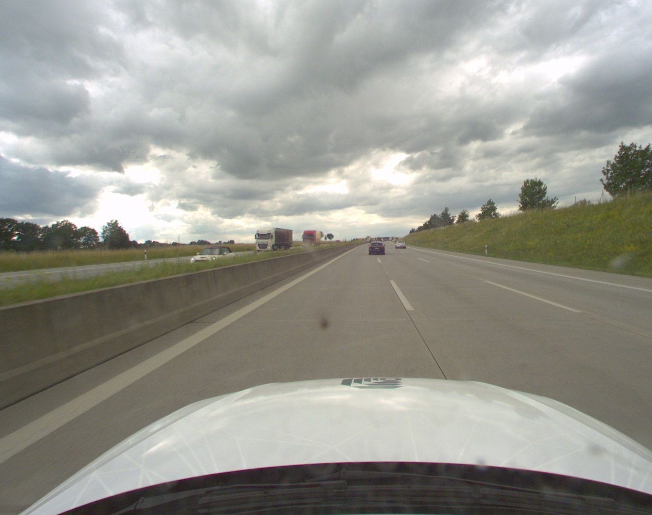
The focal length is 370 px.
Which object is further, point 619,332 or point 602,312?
point 602,312

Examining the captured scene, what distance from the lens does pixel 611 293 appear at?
937 centimetres

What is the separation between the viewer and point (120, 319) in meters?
5.66

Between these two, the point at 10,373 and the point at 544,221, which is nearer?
the point at 10,373

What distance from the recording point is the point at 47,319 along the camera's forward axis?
177 inches

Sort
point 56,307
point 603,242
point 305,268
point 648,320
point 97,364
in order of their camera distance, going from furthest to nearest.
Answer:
point 603,242 → point 305,268 → point 648,320 → point 97,364 → point 56,307

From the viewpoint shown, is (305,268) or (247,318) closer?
(247,318)

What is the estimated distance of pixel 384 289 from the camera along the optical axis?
37.7 ft

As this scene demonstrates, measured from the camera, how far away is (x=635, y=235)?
2143 centimetres

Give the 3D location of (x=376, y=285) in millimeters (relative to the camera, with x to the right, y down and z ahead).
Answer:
(1793, 946, 12561)

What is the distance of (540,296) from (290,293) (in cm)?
697

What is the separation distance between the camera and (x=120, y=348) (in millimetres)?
5524

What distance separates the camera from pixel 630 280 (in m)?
12.3

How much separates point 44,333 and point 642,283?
15203 millimetres

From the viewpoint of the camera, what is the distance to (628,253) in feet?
64.8

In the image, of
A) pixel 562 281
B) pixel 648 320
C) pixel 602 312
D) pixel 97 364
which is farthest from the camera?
pixel 562 281

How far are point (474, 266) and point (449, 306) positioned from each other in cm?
1273

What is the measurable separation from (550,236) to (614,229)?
802cm

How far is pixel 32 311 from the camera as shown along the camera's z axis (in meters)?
4.36

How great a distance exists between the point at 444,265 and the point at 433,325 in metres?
15.4

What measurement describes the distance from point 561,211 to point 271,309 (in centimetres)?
4323

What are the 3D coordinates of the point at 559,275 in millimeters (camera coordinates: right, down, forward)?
(9736, 756, 14369)

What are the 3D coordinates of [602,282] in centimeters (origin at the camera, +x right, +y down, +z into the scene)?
(961, 87, 1186)
